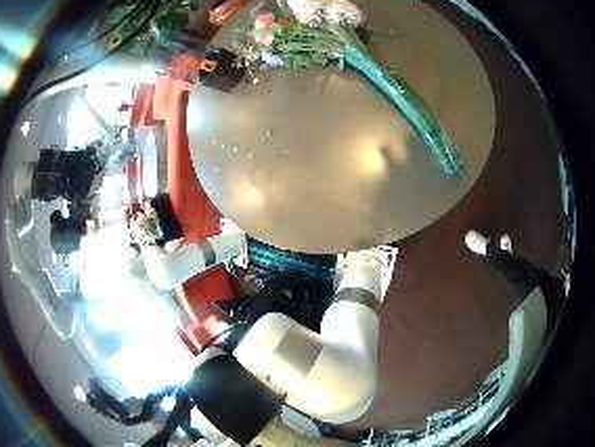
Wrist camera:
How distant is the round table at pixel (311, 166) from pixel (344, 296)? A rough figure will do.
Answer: 247 mm
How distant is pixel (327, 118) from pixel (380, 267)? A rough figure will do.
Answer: 335 mm
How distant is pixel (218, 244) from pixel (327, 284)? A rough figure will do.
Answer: 358 mm
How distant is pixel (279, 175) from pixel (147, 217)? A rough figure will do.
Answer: 1282 mm
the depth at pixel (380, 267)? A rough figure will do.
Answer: 341 mm
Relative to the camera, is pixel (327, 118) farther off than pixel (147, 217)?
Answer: no
